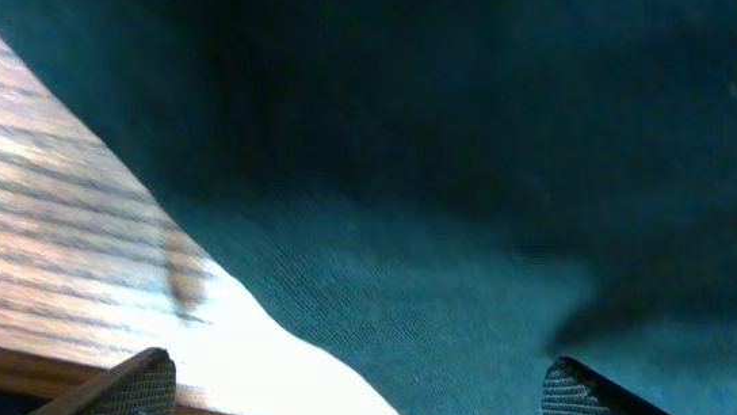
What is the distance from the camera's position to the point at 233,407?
0.120 m

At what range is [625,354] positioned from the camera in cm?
10.6

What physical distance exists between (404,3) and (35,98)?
5.9 cm

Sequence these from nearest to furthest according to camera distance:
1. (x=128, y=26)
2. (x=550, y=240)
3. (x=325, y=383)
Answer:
(x=128, y=26)
(x=550, y=240)
(x=325, y=383)

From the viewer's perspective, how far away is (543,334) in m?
0.101

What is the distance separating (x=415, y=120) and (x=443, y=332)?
5.3 cm

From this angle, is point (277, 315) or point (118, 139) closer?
point (118, 139)

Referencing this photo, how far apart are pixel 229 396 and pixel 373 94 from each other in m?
0.092

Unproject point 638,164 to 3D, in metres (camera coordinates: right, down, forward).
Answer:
(0.047, -0.007, 0.077)

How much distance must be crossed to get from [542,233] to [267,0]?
63 mm

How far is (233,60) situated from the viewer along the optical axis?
67mm

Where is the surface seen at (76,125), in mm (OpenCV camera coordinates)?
(-48, -13, 71)

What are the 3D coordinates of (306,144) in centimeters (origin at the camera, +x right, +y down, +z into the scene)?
(-1.0, -1.1, 7.5)

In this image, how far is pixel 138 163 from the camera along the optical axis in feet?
0.250

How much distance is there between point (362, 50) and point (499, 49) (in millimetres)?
20

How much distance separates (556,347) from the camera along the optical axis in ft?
0.342

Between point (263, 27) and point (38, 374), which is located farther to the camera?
point (38, 374)

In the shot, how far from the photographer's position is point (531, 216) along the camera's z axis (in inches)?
3.28

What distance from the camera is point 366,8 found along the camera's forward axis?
6.2 centimetres

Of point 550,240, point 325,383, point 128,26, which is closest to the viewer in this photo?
point 128,26

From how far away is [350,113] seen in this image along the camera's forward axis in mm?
72

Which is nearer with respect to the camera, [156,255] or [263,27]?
[263,27]

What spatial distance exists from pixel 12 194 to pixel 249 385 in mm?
69
